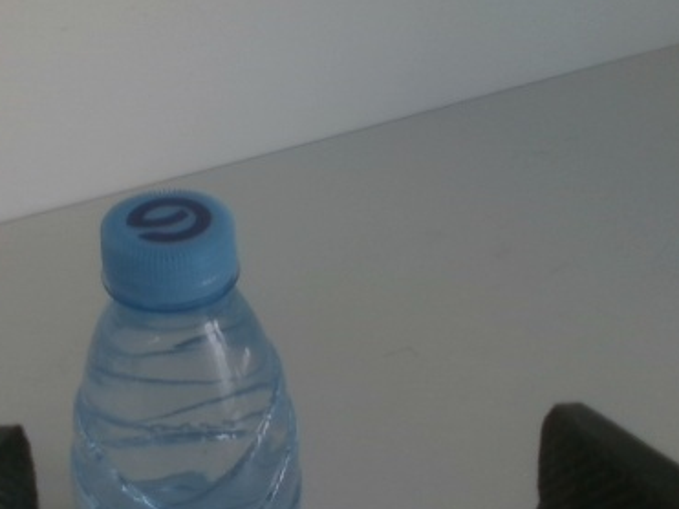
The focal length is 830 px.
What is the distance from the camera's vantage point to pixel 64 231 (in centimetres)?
47.7

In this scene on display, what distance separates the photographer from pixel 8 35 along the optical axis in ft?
1.41

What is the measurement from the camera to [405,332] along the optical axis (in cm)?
41.3

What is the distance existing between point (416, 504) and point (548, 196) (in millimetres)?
262

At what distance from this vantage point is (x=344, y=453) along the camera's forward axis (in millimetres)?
344

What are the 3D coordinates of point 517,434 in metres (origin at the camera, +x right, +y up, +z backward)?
(0.075, -0.077, -0.358)

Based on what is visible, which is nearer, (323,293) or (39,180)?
(323,293)

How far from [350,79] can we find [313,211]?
0.11m

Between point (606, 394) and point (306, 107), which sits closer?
point (606, 394)

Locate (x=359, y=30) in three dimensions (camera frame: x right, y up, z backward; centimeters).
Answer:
(1.3, 14.6, -54.4)

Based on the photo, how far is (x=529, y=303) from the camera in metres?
0.44

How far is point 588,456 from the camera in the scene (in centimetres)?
10.4

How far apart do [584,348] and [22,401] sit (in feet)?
0.87

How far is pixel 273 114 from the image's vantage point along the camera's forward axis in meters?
0.54

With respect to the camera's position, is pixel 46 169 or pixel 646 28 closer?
pixel 46 169

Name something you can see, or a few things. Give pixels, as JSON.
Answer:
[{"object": "bottle", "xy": [178, 414]}]

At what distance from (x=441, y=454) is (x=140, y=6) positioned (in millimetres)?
292

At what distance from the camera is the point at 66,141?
1.569ft
